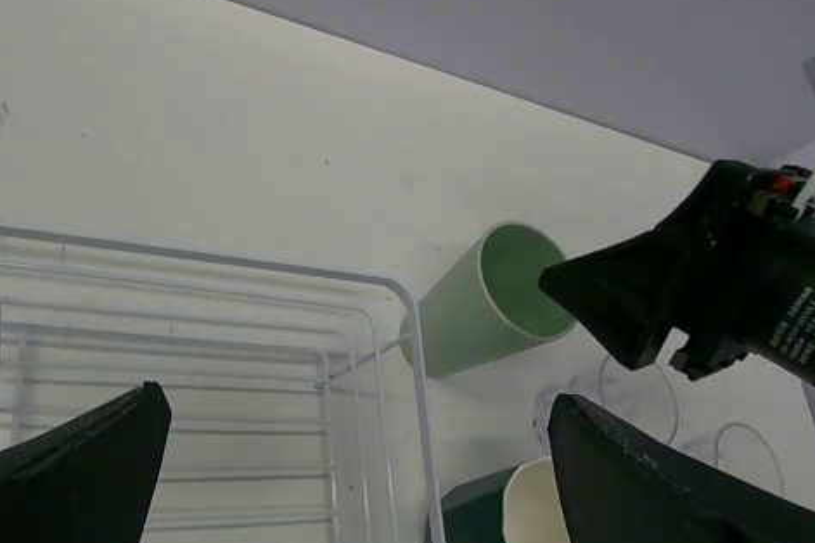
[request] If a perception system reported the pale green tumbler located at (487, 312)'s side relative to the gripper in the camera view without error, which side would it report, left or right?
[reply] Right.
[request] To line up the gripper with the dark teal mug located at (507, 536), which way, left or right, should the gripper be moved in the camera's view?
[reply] Right.
